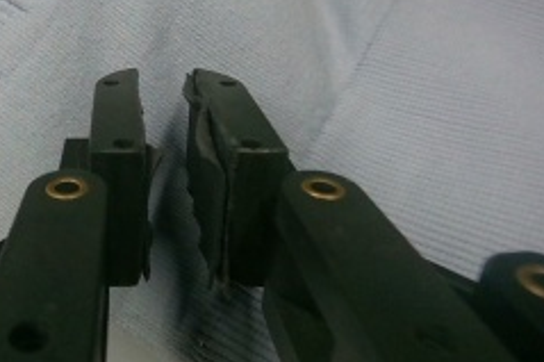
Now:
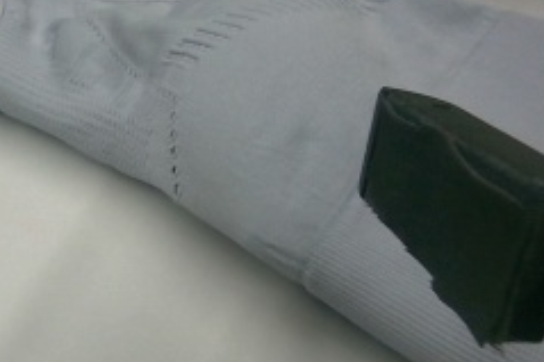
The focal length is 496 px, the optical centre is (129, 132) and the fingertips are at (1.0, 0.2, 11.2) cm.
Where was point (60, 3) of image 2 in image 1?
out of view
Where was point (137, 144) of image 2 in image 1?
out of view
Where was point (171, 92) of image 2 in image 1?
out of view
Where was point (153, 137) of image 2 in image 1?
out of view
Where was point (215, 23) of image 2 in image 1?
out of view
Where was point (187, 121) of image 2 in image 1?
[5, 116]
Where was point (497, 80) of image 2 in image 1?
out of view
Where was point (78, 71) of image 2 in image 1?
out of view
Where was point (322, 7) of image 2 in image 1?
out of view
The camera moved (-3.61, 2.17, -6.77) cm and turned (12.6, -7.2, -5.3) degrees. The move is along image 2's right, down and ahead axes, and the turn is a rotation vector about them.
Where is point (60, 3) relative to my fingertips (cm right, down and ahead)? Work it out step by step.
Same point in image 1: out of view, so can't triangulate
Depth by eye ≈ 30.0 cm
Right of the camera = (x - centre x) · depth / focal length = (60 - 129) · 30.0 / 496 = -4.2 cm
Down from the camera = (y - centre y) · depth / focal length = (3 - 132) · 30.0 / 496 = -7.8 cm
From the fingertips = (right, down, depth) - fingertips = (-4.2, -7.8, 30.0) - (1.0, 0.2, 11.2) = (-5.2, -8.0, 18.8) cm
Would the fingertips close on that exact spot? no
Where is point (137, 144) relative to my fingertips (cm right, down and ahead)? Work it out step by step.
Same point in image 1: out of view, so can't triangulate
Depth by eye ≈ 19.3 cm
Right of the camera = (x - centre x) · depth / focal length = (137 - 129) · 19.3 / 496 = 0.3 cm
Down from the camera = (y - centre y) · depth / focal length = (144 - 132) · 19.3 / 496 = 0.5 cm
From the fingertips = (right, down, depth) - fingertips = (0.3, 0.5, 19.3) - (1.0, 0.2, 11.2) = (-0.7, 0.3, 8.1) cm
Would the fingertips close on that exact spot? no
